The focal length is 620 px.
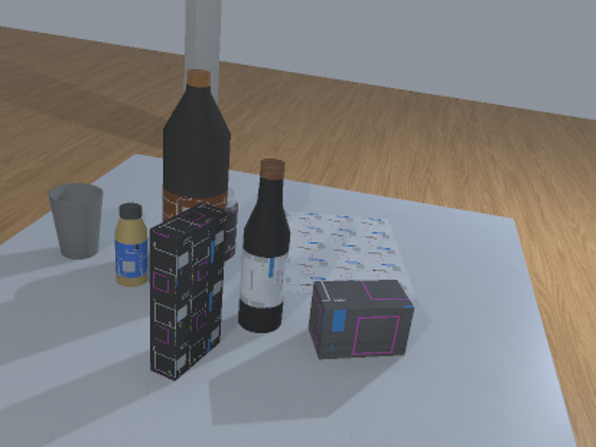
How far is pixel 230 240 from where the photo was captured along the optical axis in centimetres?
98.4

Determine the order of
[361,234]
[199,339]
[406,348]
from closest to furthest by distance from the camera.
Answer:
[199,339] < [406,348] < [361,234]

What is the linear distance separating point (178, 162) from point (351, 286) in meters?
0.276

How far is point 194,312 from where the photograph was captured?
2.378 ft

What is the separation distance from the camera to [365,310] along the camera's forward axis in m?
0.771

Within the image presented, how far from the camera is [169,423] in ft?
2.197

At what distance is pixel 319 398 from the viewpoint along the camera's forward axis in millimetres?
724

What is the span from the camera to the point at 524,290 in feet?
3.307

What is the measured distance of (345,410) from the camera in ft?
2.330

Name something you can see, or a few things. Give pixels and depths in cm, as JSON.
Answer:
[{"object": "box", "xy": [186, 289], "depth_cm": 69.6}, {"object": "bottle", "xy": [130, 247], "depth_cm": 88.1}]

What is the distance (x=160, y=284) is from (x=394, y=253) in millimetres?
513

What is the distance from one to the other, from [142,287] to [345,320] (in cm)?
31.6

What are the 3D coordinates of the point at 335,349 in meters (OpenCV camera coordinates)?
(0.048, 0.162, 0.789)

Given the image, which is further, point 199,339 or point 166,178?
point 166,178

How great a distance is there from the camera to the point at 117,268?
90.3 centimetres

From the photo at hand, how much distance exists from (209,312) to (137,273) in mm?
192

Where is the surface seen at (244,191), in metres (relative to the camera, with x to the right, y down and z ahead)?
(-0.108, -0.065, 1.276)

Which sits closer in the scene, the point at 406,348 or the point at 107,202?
the point at 406,348
